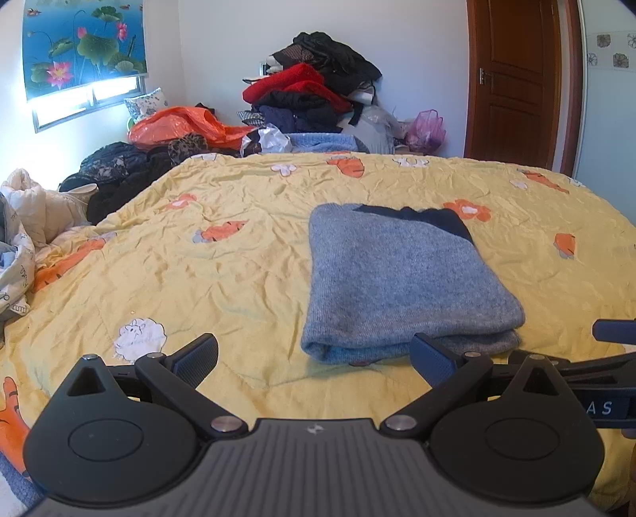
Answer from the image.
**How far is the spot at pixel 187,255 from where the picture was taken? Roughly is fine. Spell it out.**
Three hundred ninety millimetres.

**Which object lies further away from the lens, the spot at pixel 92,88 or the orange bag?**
The spot at pixel 92,88.

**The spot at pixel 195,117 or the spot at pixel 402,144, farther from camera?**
The spot at pixel 402,144.

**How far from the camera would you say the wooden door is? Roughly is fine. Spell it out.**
One thousand six hundred forty-seven millimetres.

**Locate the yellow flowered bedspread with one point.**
223,278

